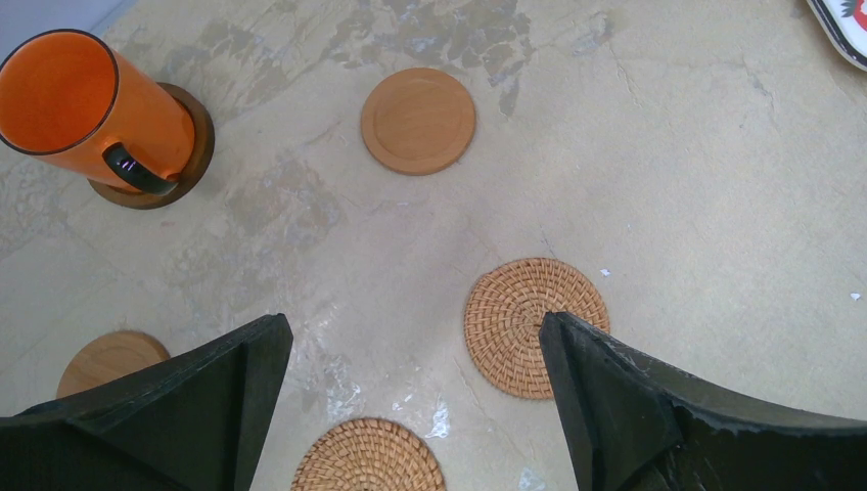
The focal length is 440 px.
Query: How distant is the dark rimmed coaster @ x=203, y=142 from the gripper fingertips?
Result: 0.296 m away.
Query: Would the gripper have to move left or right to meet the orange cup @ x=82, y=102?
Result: My answer: left.
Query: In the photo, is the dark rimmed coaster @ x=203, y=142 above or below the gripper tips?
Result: In the photo, the dark rimmed coaster @ x=203, y=142 is above the gripper tips.
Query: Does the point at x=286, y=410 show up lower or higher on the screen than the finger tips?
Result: In the photo, the point at x=286, y=410 appears lower than the finger tips.
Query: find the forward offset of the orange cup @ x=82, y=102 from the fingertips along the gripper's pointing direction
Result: About 0.215 m along the axis.
